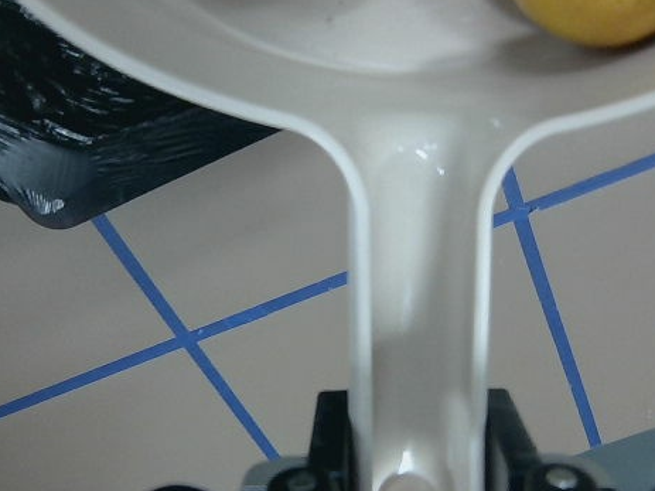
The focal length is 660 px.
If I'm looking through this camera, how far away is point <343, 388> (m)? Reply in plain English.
Maybe 0.482 meters.
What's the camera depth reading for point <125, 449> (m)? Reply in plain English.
About 0.505 meters.
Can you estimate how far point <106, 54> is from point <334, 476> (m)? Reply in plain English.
~0.098 meters
